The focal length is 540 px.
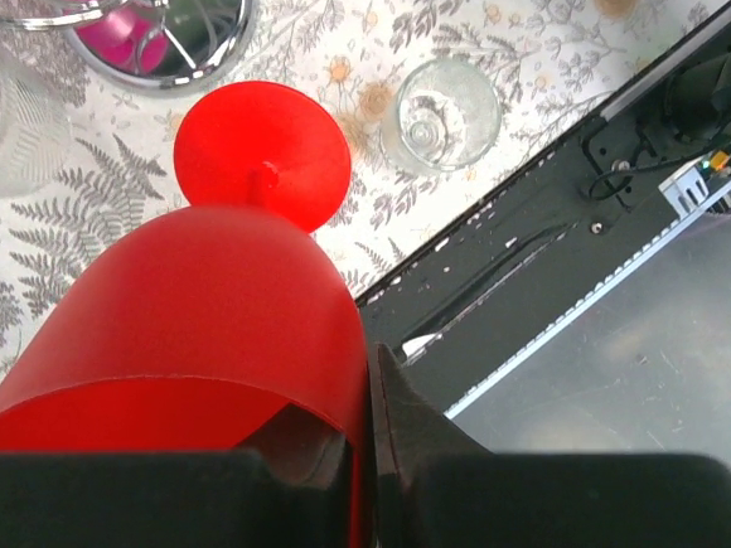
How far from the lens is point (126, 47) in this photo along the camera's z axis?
400 millimetres

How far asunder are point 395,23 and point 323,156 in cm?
26.0

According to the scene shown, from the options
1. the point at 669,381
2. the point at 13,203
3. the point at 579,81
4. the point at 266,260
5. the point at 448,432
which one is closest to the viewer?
the point at 448,432

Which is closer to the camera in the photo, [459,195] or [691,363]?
[459,195]

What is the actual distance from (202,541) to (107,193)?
0.446 metres

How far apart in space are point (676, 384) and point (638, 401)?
4.0 centimetres

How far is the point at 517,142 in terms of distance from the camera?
454mm

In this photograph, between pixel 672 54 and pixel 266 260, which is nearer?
pixel 266 260

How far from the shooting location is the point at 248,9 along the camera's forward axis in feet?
1.376

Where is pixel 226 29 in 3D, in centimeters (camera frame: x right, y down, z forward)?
(-10.6, -18.6, 41.6)

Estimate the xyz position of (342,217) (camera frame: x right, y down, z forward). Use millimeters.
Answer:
(-19, -46, 447)

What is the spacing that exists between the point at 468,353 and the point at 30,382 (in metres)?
0.410

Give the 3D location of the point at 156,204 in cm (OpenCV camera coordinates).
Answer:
(-16.5, -5.5, 43.0)

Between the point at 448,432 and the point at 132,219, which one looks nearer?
the point at 448,432

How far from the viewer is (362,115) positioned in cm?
43.9

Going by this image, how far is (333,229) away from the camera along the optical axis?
0.447 m

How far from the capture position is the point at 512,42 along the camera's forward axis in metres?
0.445

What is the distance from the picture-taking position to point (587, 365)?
483mm

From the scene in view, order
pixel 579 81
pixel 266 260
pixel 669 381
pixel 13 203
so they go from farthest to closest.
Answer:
pixel 669 381
pixel 579 81
pixel 13 203
pixel 266 260

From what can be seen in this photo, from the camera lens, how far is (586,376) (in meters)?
0.484

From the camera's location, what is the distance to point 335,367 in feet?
0.344

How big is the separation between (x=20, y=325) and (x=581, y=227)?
46.9 centimetres

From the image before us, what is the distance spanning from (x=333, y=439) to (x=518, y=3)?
0.454 metres
